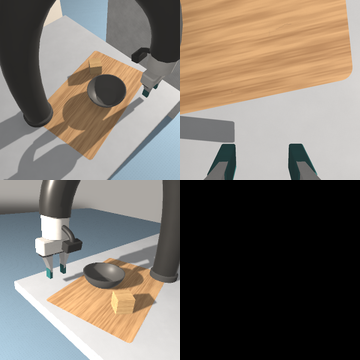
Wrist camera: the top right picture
measured depth of pixel x=281, y=173 - 140 millimetres
pixel x=272, y=77 range from camera - 123 millimetres
pixel x=279, y=19 camera distance - 115 millimetres
pixel x=279, y=116 depth estimate - 130 millimetres
camera-to-pixel x=277, y=178 distance - 141 millimetres
pixel x=200, y=97 depth from viewpoint - 123 millimetres
pixel x=200, y=34 depth (from camera) - 114 millimetres
